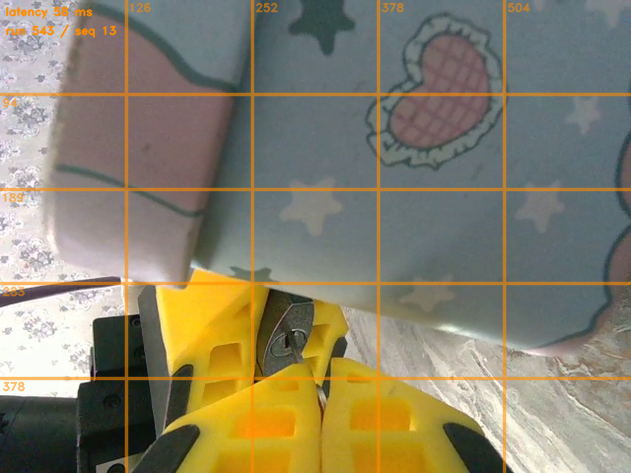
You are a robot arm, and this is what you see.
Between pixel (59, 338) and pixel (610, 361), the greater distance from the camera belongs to pixel (59, 338).
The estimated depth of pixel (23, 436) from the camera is 179 mm.
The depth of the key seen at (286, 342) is 111 mm.
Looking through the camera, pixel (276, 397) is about 73 mm away.
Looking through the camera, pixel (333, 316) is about 124 mm away.
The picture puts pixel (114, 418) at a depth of 138 mm.
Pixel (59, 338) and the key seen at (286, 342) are 680 mm apart.
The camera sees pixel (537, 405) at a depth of 117 mm.
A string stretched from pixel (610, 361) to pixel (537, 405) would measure 33 mm.
